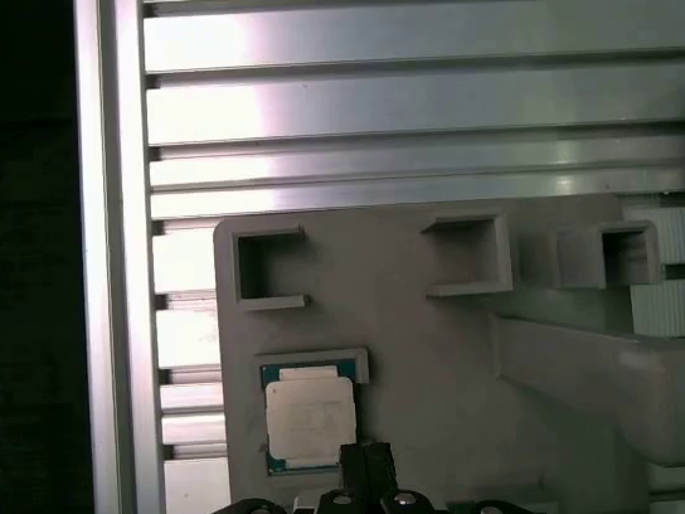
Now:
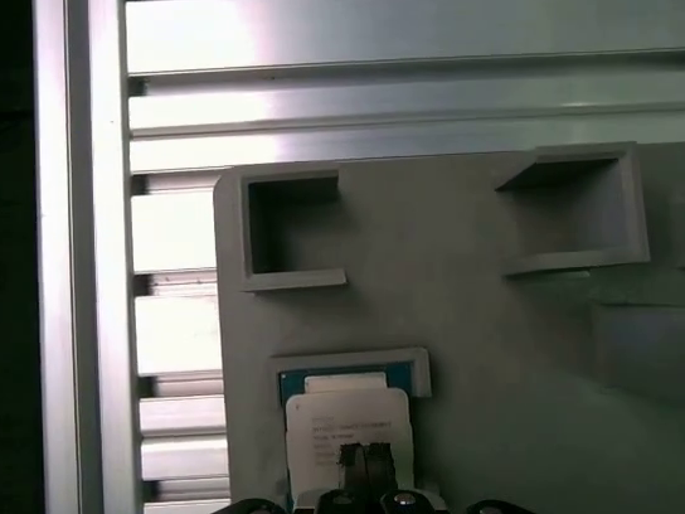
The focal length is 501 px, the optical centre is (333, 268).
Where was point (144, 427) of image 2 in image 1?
[163, 406]
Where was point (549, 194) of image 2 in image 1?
[460, 235]
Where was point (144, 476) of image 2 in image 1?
[164, 442]
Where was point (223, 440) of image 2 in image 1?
[221, 415]
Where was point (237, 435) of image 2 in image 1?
[231, 411]
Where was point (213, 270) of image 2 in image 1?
[213, 291]
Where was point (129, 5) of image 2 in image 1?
[149, 93]
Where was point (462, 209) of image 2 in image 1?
[396, 247]
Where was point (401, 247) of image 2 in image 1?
[350, 275]
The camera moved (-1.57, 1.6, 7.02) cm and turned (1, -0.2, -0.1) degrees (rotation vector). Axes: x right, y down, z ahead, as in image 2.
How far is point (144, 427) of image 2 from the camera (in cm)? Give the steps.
In image 1: (163, 406)
Lens distortion: small
Corrected for the turn = (163, 406) rotated by (-1, 0.2, 0.1) degrees = (164, 415)
Shift in x = 164 - 144 = 20 px
Pixels from centre = 164 - 333 = -169 px
Depth = (focal length * move right - pixels from centre * move ahead) / shift = (501 * (-1.57) - (-169) * 7.02) / 20 = (-786.57 - (-1186.38)) / 20 = 399.81 / 20 = 20.0 cm
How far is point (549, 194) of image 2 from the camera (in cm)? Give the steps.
In image 1: (460, 235)
Lens distortion: small
Corrected for the turn = (460, 235) rotated by (-1, 0.2, 0.1) degrees = (462, 244)
Shift in x = 462 - 549 = -87 px
Pixels from centre = 462 - 333 = 129 px
Depth = (focal length * move right - pixels from centre * move ahead) / shift = (501 * (-1.57) - 129 * 7.02) / (-87) = (-786.57 - 905.58) / (-87) = -1692.15 / (-87) = 19.4 cm
